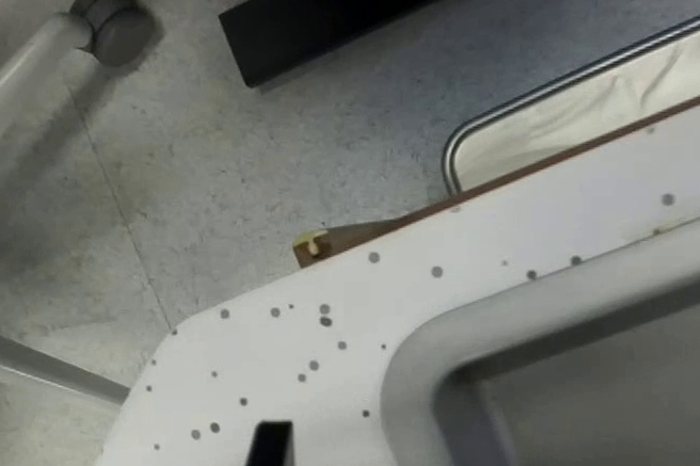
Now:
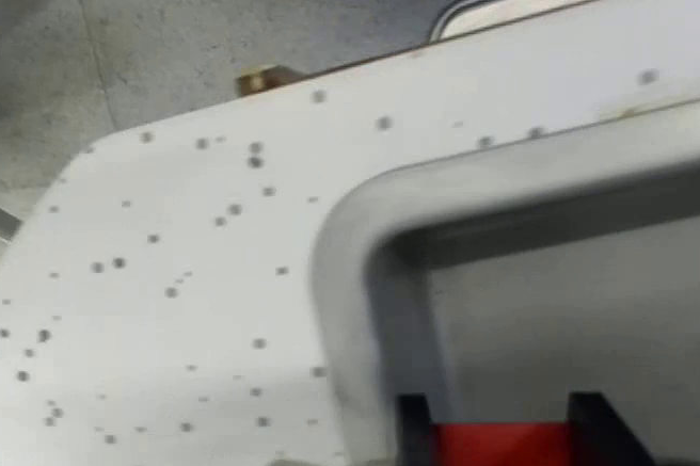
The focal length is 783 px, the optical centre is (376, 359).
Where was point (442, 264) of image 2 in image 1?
[492, 374]
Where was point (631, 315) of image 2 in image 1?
[679, 389]
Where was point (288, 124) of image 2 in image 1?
[350, 284]
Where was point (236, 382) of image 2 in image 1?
out of view
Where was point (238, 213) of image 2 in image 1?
[317, 368]
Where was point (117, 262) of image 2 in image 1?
[213, 427]
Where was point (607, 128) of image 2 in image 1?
[638, 249]
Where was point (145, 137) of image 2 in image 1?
[224, 313]
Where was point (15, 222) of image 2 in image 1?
[61, 365]
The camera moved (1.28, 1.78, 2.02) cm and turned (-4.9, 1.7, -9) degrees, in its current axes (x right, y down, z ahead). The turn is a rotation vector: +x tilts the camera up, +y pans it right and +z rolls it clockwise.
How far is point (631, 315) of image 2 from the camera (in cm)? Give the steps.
In image 1: (679, 389)
Lens distortion: small
Without the rotation = (679, 389) rotated by (4.9, -1.7, 9) degrees = (649, 367)
Disparity in y = 367 - 315 = 52 px
Pixels from centre = 367 - 359 = 8 px
Depth = (focal length * move down - pixels from centre * move ahead) / disparity = (783 * 1.78 - 8 * 2.02) / 52 = (1393.74 - 16.16) / 52 = 1377.58 / 52 = 26.5 cm
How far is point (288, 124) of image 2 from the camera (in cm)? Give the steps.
In image 1: (350, 284)
Lens distortion: small
Without the rotation = (350, 284) rotated by (4.9, -1.7, 9) degrees = (344, 211)
Disparity in y = 211 - 124 = 87 px
Pixels from centre = 211 - 359 = -148 px
Depth = (focal length * move down - pixels from centre * move ahead) / disparity = (783 * 1.78 - (-148) * 2.02) / 87 = (1393.74 - (-298.96)) / 87 = 1692.7 / 87 = 19.5 cm
